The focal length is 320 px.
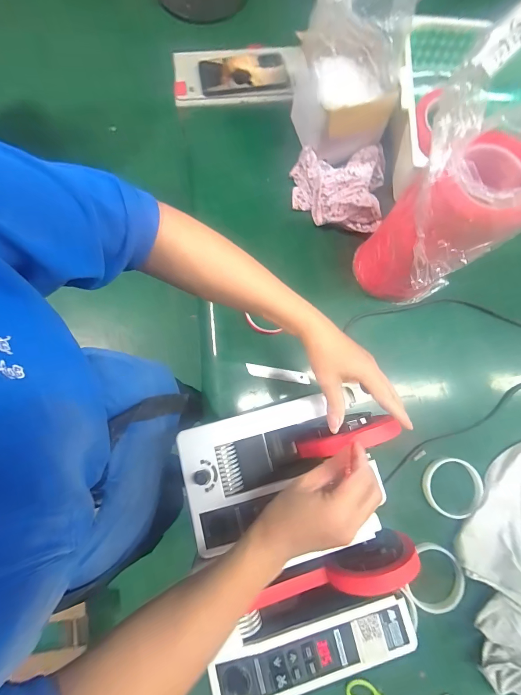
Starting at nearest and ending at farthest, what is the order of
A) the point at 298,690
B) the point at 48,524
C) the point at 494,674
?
the point at 48,524, the point at 298,690, the point at 494,674

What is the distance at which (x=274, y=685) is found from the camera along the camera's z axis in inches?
11.90

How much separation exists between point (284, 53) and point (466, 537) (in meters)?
0.891

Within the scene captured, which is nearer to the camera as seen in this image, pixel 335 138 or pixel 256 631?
pixel 256 631

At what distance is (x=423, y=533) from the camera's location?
1.527 feet

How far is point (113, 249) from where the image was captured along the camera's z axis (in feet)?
0.849

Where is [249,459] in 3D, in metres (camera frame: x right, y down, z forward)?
(-0.014, 0.140, 0.399)

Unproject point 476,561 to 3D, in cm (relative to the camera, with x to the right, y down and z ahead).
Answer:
(30.2, 29.8, 44.0)

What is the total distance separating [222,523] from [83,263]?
27.6 centimetres

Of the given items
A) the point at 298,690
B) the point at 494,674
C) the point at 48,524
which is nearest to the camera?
the point at 48,524

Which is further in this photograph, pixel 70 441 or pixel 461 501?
pixel 461 501

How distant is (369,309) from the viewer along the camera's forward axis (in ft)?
1.746

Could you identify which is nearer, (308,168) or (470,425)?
(470,425)

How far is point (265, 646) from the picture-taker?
312 mm

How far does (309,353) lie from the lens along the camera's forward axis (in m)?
0.312

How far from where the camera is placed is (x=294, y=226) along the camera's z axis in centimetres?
55.4

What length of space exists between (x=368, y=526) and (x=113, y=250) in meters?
0.371

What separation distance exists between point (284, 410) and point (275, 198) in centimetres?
39.8

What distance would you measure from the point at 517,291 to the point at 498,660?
0.535 meters

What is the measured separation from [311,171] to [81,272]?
1.481ft

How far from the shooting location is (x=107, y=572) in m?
0.390

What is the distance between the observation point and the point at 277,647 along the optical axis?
0.310 m

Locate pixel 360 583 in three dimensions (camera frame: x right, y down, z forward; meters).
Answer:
(0.099, 0.231, 0.311)
